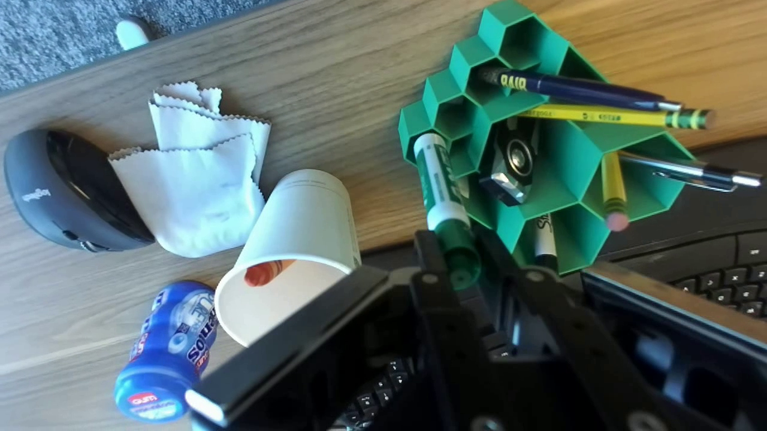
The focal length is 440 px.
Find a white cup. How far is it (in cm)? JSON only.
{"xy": [304, 232], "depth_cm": 23.7}
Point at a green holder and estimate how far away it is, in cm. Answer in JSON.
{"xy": [560, 181], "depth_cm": 24.1}
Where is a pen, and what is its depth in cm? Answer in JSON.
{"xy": [579, 90], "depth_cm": 19.3}
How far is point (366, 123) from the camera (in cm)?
29.1
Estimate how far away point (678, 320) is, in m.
0.11
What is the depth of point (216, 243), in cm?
33.2
